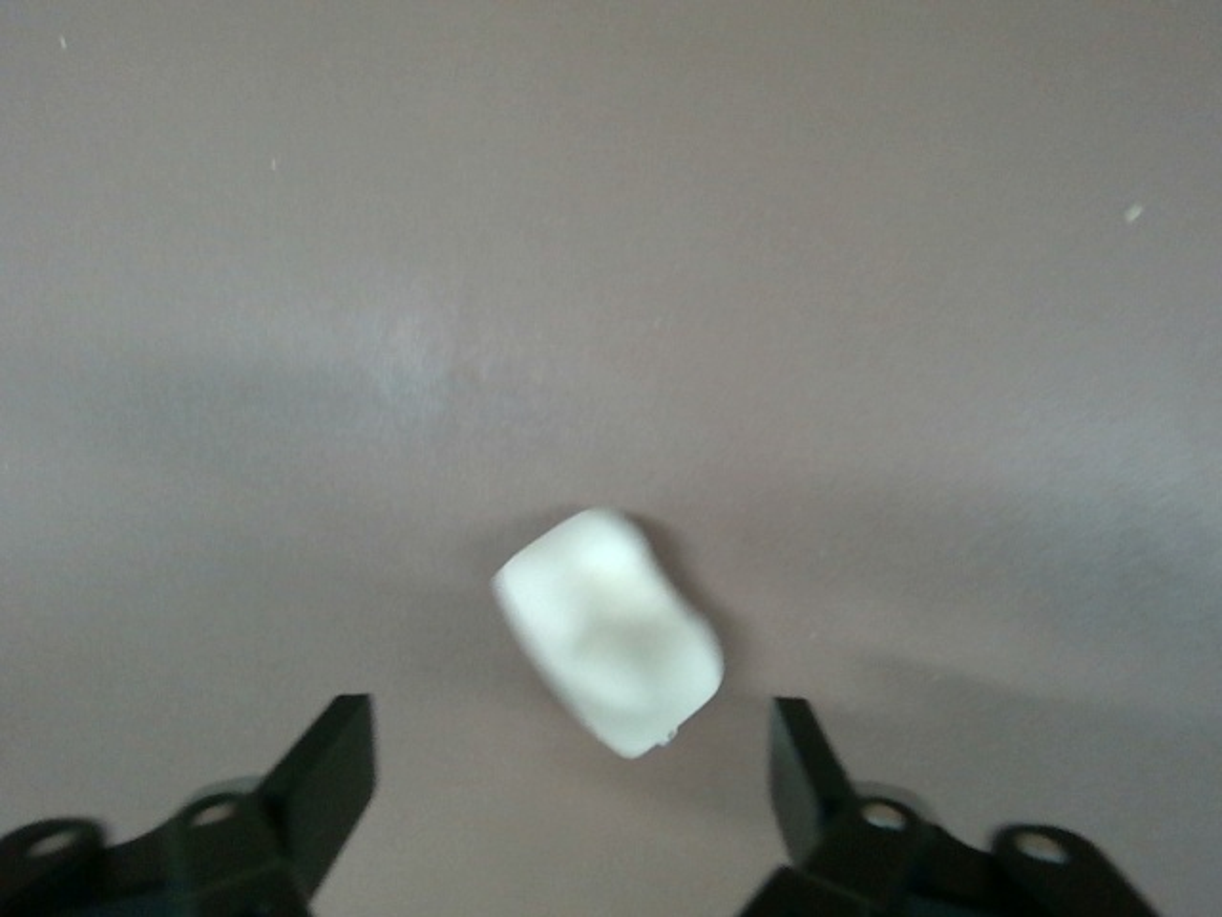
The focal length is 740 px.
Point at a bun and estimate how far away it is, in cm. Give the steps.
Location: (611, 631)
Edges: (542, 536), (679, 725)
Span in the image = √((679 - 542)² + (725 - 536)²) = 233 px
Actual span ≈ 6.9 cm
Distance from the camera = focal length × actual span / span in the image = 740 × 6.9 / 233 = 21.9 cm
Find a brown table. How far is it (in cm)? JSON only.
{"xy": [611, 230], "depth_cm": 22.2}
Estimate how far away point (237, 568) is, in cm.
24.5
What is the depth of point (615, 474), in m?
0.224
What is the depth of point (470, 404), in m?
0.231
